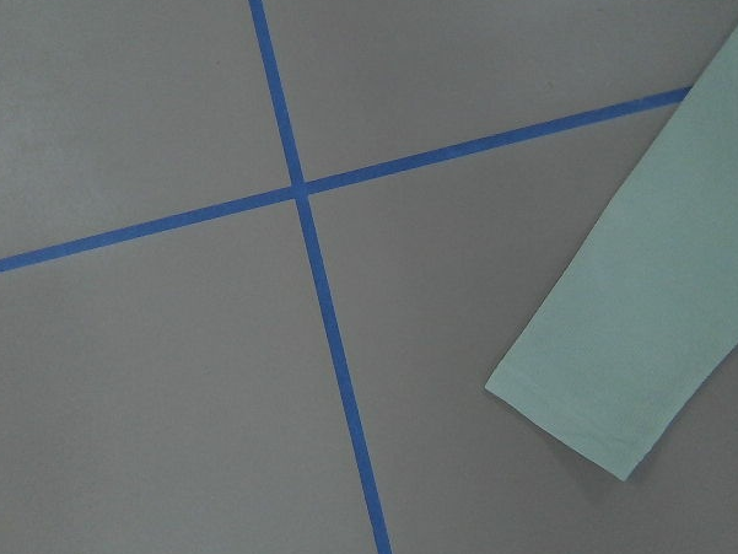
the point at [683, 84] z distance from camera (metres): 0.429
estimated 3D distance, the point at [205, 511] to the point at [576, 463] (metres): 0.274
the point at [294, 296] depth (from camera) (metres): 0.432
the point at [205, 105] depth (metres): 0.447
depth of the point at [570, 310] (metres): 0.419
camera-to-point at [684, 139] distance (metres): 0.424
